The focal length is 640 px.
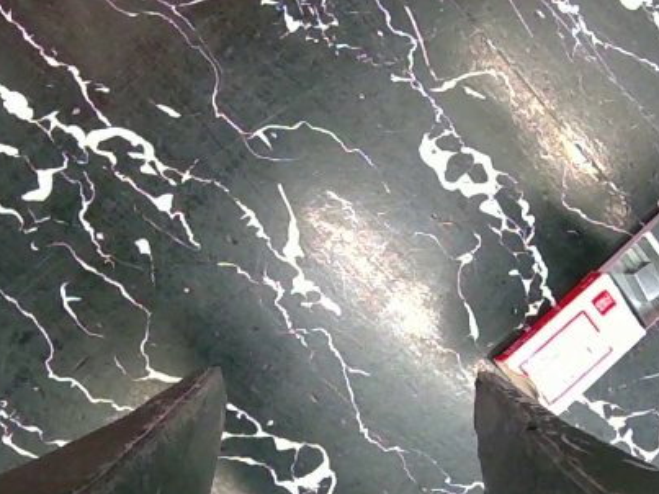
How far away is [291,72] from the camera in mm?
294

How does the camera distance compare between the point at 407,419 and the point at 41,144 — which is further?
the point at 407,419

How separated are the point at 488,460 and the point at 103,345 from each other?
7.76 inches

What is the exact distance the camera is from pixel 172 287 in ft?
0.926

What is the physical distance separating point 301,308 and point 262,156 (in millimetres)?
70

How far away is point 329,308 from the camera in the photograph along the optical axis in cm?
29.3

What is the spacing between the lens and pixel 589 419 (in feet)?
1.025

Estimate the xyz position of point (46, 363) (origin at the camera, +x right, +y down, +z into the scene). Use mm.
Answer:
(-121, 50, 273)

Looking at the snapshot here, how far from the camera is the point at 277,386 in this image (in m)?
0.288

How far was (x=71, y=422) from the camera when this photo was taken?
274 millimetres

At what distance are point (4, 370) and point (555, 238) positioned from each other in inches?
10.19

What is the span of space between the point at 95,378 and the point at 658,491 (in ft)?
0.810

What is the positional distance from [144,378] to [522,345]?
174mm

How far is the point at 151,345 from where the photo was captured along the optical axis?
28.0 centimetres

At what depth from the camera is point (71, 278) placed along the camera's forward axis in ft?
0.905

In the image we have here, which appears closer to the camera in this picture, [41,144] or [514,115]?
[41,144]

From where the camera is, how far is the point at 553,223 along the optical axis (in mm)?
312

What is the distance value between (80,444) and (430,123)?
0.240 m

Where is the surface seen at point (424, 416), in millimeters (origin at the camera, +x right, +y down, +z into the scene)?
(45, 81, 299)

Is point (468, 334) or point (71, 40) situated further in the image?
point (468, 334)

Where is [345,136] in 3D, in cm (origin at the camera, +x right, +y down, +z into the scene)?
(0.8, -5.0, 29.7)
